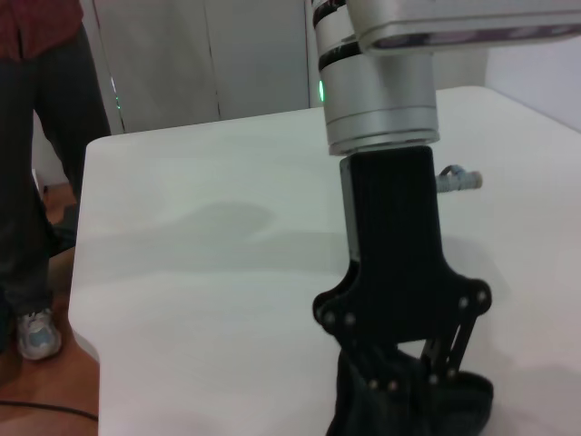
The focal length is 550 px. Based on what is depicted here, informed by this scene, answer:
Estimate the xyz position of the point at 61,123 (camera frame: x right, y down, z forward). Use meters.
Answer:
(-0.574, -0.235, 1.356)

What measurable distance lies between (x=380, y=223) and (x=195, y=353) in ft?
0.588

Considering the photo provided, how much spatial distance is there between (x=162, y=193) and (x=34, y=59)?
0.791m

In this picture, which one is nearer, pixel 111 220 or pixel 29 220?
pixel 111 220

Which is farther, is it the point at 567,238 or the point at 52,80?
the point at 52,80

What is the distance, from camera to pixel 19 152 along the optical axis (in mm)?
1224

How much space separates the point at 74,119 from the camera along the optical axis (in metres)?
1.357

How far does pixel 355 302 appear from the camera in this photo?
10.74 inches

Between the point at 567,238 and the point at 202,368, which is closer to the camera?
the point at 202,368

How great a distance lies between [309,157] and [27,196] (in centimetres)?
89.9

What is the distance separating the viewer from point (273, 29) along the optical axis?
1.856 m

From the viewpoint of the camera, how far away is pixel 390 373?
27.3cm

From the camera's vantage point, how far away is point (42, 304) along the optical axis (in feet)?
4.680

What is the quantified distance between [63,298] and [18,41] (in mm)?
730

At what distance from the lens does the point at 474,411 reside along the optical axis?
0.959ft

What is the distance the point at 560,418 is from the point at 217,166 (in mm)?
439

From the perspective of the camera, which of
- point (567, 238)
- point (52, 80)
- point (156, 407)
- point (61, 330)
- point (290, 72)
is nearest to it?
point (156, 407)

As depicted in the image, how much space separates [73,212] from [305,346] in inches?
65.31

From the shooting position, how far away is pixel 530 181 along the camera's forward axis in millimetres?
577

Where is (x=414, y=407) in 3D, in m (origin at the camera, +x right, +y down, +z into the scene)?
(0.059, 0.094, 0.278)

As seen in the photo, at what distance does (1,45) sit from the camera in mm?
1107

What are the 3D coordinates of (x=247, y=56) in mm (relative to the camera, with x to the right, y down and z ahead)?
(-168, -559, 1888)

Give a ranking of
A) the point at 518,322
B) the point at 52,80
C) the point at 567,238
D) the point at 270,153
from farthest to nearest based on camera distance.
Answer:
the point at 52,80 > the point at 270,153 > the point at 567,238 > the point at 518,322
